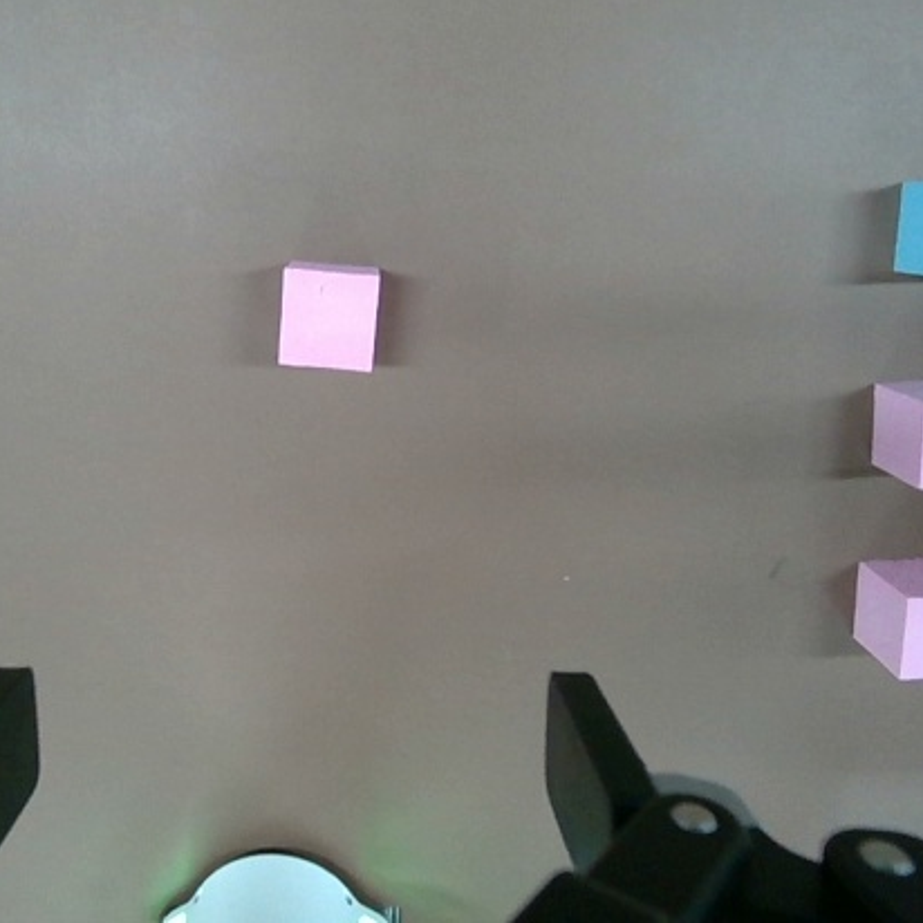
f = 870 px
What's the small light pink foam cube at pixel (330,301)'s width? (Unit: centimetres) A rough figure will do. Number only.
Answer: 6
